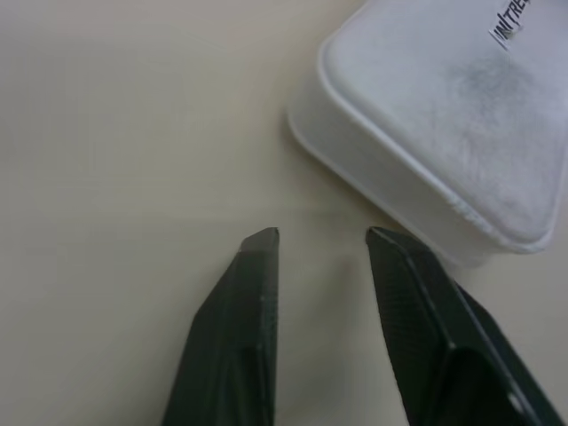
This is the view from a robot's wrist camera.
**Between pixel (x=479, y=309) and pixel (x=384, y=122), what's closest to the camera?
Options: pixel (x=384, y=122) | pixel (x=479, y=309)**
pixel (x=479, y=309)

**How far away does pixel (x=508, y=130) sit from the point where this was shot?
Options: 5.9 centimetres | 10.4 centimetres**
10.4 centimetres

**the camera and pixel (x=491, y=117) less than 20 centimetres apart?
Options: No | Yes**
Yes

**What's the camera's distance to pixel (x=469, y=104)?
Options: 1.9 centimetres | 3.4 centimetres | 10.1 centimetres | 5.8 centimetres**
10.1 centimetres

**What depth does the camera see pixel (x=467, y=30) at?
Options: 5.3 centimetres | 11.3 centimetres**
11.3 centimetres

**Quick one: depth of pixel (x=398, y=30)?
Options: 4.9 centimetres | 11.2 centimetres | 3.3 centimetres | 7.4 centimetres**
11.2 centimetres

